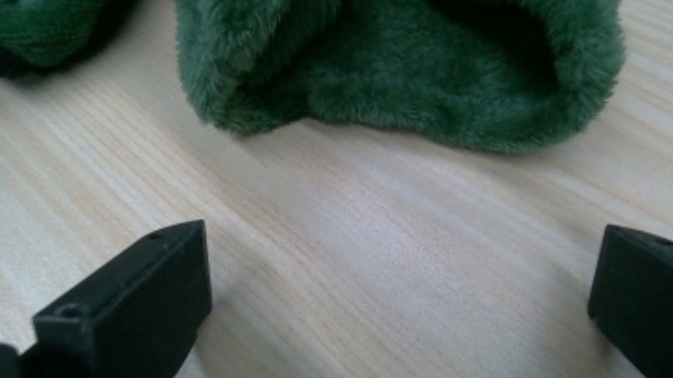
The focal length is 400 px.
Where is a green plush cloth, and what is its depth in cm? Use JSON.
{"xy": [478, 65], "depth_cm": 12.2}
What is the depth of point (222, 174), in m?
0.115
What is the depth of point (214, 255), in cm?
10.4
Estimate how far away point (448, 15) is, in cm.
12.6
